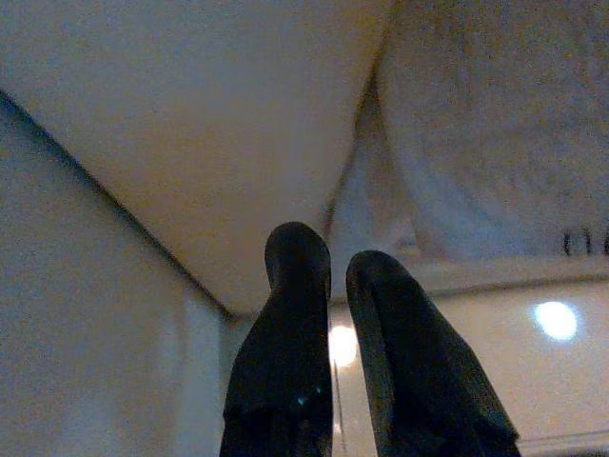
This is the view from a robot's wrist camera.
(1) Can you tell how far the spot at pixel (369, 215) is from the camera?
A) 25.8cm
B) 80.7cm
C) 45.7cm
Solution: A)
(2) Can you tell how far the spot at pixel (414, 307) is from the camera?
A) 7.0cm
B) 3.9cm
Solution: A)
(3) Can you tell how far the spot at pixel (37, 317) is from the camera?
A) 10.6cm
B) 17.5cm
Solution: B)
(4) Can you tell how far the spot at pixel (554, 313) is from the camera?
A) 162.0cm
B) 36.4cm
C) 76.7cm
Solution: C)
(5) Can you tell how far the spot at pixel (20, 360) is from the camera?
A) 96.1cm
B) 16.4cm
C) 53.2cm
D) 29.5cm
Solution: B)
